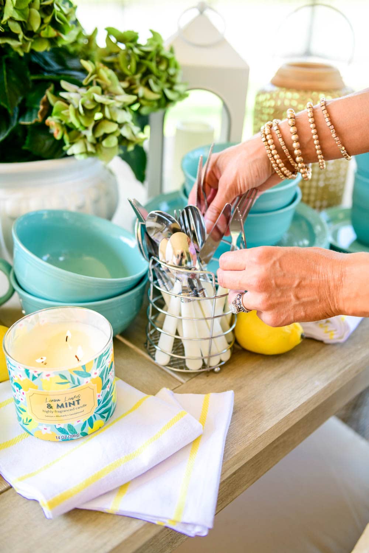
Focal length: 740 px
How far does the camera sit from the rattan beaded lantern at (296, 98) (centimeters)? Answer in a sentence.
Relative to the camera, the rattan beaded lantern at (296, 98) sits at a depth of 112.7 cm.

Depth comparison between the turquoise bowl at (106, 307) and the teal plate at (294, 236): which is farther? Answer in a sentence.
Of the turquoise bowl at (106, 307) and the teal plate at (294, 236), the one with the larger depth is the teal plate.

Checking: how far is the turquoise bowl at (106, 307) from the spot at pixel (243, 153) (centimeters)? Answer in a sentence.
The straight-line distance between the turquoise bowl at (106, 307) and the spot at pixel (243, 153) is 24.4 cm.

